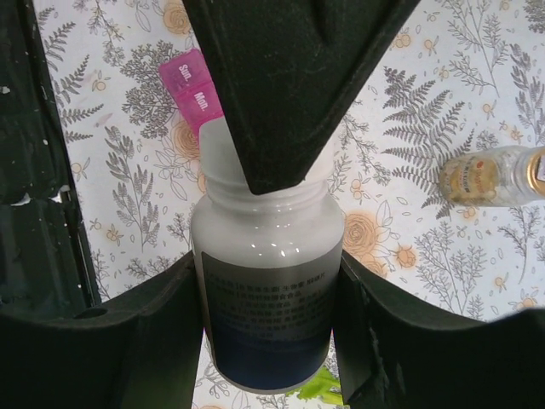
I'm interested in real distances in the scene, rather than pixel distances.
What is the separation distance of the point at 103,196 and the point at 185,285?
21.9 centimetres

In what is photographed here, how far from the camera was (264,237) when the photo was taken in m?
0.092

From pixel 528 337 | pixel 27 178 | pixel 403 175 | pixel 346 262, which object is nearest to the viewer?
pixel 528 337

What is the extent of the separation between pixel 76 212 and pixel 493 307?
0.409 meters

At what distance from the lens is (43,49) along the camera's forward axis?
0.914 feet

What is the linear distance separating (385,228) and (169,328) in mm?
270

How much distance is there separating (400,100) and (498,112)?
10.8 cm

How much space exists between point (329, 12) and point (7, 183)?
0.317m

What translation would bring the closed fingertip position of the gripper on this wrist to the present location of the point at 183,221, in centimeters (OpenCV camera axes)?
(-7.7, -0.8, 14.5)

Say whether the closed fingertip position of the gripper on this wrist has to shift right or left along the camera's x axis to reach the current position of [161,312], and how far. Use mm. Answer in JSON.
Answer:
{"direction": "left", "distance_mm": 26}

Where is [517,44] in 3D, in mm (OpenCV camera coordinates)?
(251, -168, 340)

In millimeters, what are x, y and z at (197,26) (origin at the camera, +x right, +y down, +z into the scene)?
(-13, -32, 58)

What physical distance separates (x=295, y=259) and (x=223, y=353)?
47 mm

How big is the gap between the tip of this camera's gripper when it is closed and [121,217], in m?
0.189

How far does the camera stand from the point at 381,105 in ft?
1.048

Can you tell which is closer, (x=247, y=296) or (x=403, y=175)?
(x=247, y=296)

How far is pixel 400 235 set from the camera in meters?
0.323

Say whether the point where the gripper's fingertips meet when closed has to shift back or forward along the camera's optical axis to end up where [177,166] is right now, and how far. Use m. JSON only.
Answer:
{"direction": "forward", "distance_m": 0.144}

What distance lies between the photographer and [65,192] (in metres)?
0.283

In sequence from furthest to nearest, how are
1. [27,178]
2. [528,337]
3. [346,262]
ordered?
[27,178] → [346,262] → [528,337]

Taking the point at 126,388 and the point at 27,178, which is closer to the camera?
the point at 126,388

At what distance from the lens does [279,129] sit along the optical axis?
7.1 centimetres

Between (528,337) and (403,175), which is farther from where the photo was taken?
(403,175)

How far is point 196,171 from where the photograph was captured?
29.5 cm

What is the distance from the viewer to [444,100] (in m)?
0.329

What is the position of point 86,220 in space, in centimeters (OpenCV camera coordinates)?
(-15.8, 1.0, 28.2)

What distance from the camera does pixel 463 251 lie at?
1.092ft
